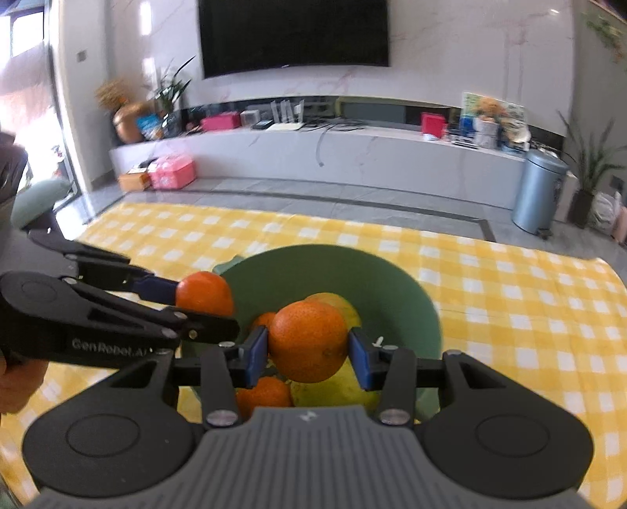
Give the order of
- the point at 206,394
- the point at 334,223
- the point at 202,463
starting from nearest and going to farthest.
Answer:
the point at 202,463 → the point at 206,394 → the point at 334,223

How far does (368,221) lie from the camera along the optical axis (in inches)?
51.73

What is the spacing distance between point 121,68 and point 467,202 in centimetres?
287.6

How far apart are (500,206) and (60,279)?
5.859 feet

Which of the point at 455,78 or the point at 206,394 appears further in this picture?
the point at 455,78

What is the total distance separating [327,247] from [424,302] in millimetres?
108

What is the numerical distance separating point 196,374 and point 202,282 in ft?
0.338

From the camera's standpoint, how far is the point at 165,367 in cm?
7.6

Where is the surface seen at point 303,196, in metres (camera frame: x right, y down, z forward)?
(-0.026, -0.359, 1.545)

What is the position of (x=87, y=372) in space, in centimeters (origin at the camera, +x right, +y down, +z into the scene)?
(-25.6, 12.7, 25.0)

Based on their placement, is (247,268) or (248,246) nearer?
(247,268)

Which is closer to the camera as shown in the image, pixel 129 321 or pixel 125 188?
pixel 129 321

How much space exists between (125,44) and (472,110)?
269.4 cm

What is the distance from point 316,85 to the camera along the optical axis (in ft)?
5.108

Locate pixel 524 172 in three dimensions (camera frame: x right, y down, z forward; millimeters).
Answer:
(1100, -466, 1147)

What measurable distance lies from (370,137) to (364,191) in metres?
0.302

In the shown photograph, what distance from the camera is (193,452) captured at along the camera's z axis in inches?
1.80

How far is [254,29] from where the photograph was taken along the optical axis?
1334 mm

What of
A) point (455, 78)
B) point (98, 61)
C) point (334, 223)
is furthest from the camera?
point (98, 61)

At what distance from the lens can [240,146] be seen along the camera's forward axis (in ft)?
5.498

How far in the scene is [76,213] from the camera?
1.821 m

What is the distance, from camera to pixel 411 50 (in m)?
1.257

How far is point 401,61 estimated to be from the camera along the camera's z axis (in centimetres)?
131.9
